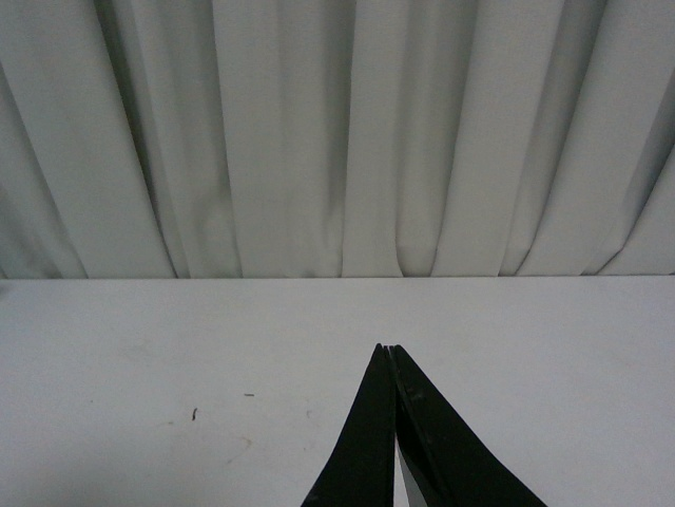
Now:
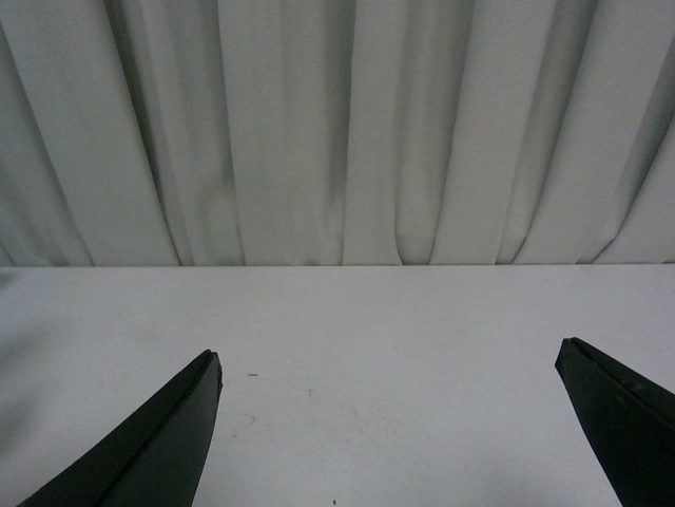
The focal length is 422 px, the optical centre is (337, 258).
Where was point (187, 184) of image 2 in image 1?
[182, 195]
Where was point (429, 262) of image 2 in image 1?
[431, 274]
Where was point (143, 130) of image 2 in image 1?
[137, 140]
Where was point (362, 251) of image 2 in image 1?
[362, 263]
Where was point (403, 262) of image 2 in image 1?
[404, 274]
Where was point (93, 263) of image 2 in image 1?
[86, 275]
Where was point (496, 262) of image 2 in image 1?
[499, 274]
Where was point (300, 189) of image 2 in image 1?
[298, 200]
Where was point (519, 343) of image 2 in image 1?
[524, 360]
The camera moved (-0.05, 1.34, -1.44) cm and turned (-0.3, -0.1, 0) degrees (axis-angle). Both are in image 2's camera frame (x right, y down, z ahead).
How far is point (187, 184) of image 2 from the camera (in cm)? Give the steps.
Same point in image 1: (182, 195)
Lens distortion: small
Without the rotation = (182, 195) rotated by (0.3, 0.1, 0) degrees = (183, 193)
Disparity in y = 193 - 184 = 9 px, too small to triangulate
Depth by eye: about 52.8 cm
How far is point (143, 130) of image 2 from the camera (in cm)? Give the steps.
Same point in image 1: (137, 140)
Lens distortion: small
Without the rotation = (137, 140) rotated by (0.3, 0.1, 0) degrees = (138, 138)
Disparity in y = 138 - 130 = 8 px, too small to triangulate
Depth by eye: about 51.7 cm
